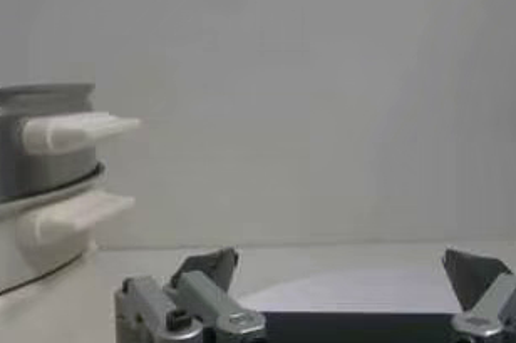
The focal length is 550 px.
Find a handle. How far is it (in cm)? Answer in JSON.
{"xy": [62, 134], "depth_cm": 34.8}
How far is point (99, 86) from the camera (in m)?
0.706
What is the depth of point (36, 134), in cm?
34.7
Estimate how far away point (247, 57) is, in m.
0.692
